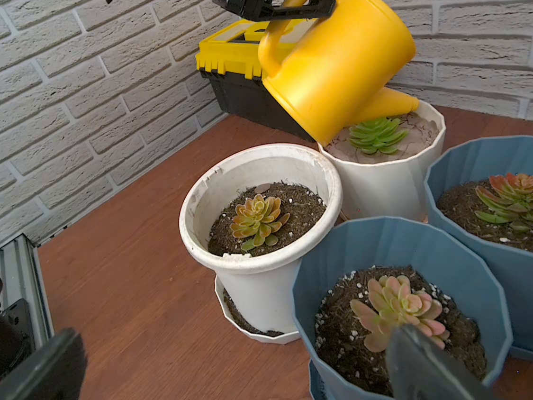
the wide white pot located at [263, 287] forward offset from the jaw tips along the gripper's pointing direction (meters): 0.153
the wide white pot located at [263, 287] sideways correction (meters; positive means right): 0.021
